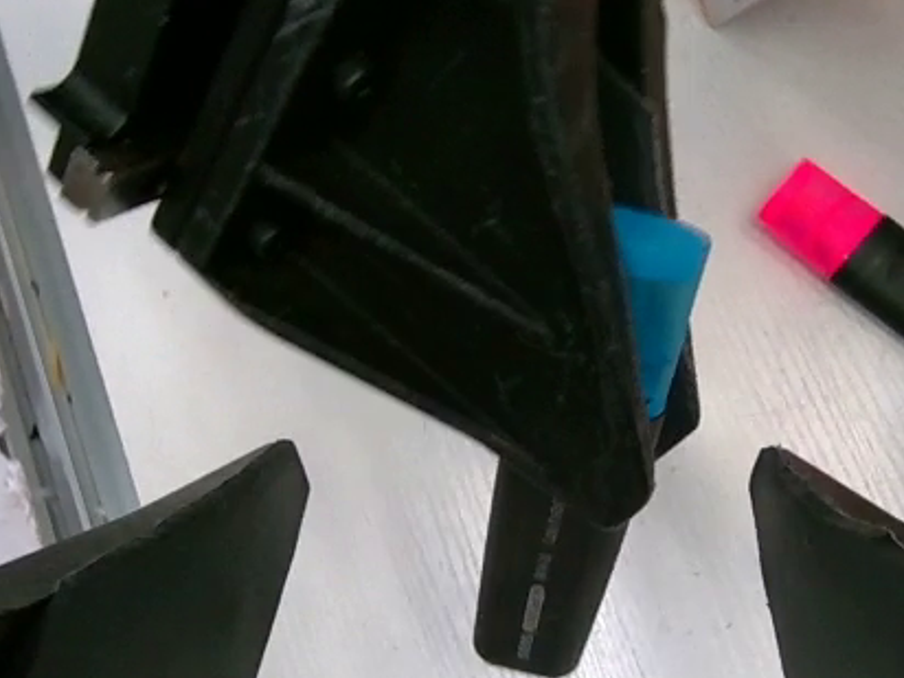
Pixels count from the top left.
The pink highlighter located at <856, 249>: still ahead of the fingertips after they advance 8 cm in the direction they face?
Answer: yes
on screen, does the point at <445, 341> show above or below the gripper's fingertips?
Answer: above
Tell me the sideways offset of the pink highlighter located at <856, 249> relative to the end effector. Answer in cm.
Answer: 9.7 cm to the right
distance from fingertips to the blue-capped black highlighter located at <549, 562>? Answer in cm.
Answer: about 2.5 cm
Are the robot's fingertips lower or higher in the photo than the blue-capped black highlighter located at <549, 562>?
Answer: higher
